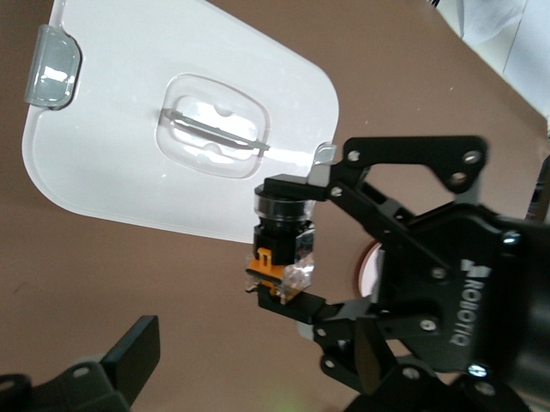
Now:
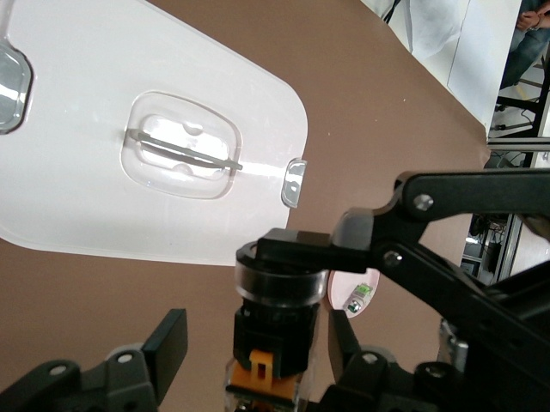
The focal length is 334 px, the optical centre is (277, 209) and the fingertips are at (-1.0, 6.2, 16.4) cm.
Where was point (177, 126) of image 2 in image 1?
[209, 107]
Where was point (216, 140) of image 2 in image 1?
[245, 121]
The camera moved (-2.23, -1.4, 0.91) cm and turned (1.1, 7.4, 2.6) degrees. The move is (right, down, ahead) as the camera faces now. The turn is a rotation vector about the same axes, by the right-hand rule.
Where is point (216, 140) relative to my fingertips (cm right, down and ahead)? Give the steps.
Same point in image 1: (245, 121)
Lens distortion: small
With the camera's turn undone = (245, 121) rotated by (-1.1, -7.4, -2.6) degrees = (197, 129)
Shift in x = 197 - 216 = -19 px
Pixels from centre = 197 - 277 = -80 px
Depth = (focal length * move right - pixels from centre * move ahead) / shift = (334 * (-2.23) - (-80) * 0.91) / (-19) = (-744.82 - (-72.8)) / (-19) = -672.02 / (-19) = 35.4 cm
Right of the camera = (x - centre x) * depth / focal length = (216 - 277) * 35.4 / 334 = -6.5 cm
Down from the camera = (y - centre y) * depth / focal length = (140 - 209) * 35.4 / 334 = -7.3 cm
From the fingertips = (right, down, depth) - fingertips = (-6.5, -7.3, 35.4) - (-1.0, 6.2, 16.4) = (-5.5, -13.5, 19.0) cm
Between the fingers? no
